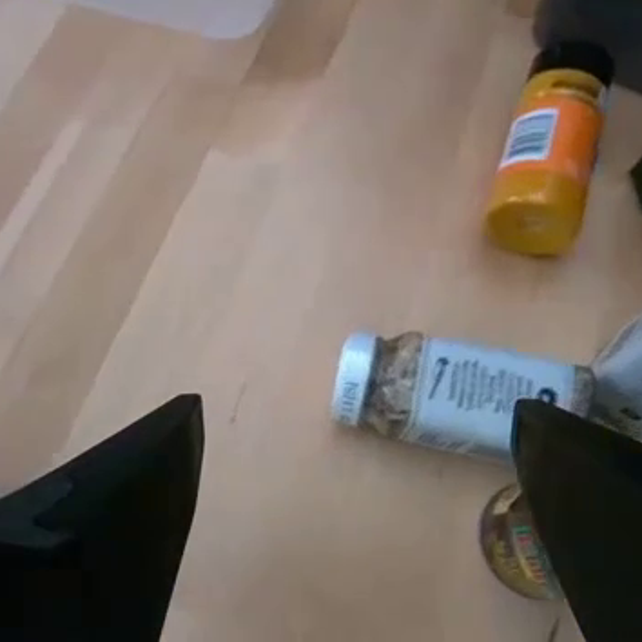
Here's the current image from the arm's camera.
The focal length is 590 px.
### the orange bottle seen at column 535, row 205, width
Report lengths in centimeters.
It measures about 4.3cm.

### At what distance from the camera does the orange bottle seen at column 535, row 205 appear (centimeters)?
Looks like 28.5cm.

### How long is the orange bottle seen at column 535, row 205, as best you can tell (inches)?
I'd say 4.7in.

